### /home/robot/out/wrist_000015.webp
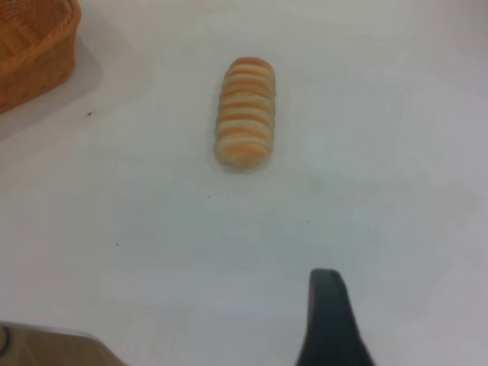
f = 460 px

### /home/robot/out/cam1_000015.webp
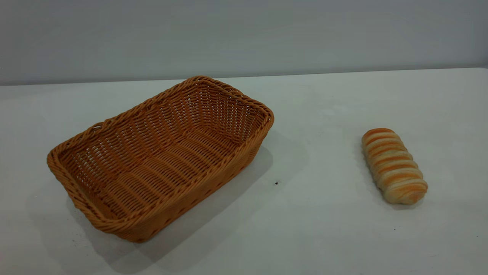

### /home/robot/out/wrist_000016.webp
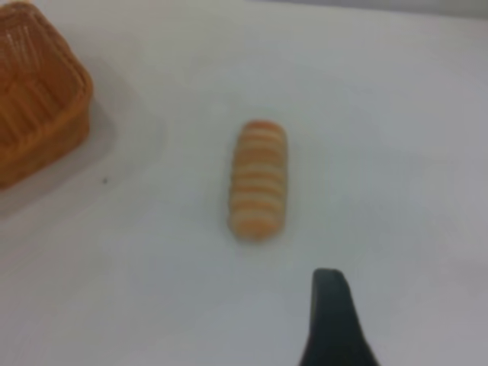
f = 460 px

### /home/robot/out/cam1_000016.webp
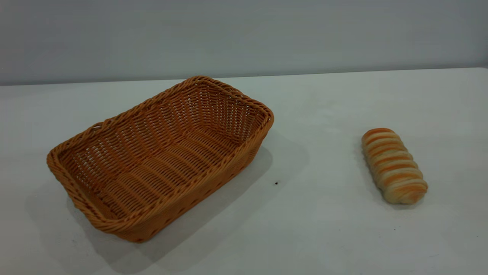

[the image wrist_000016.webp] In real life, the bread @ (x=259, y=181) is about 14 cm long.
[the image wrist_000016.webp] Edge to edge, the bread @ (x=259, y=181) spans 6 cm.
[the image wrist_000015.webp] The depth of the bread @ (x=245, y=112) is 50 cm.
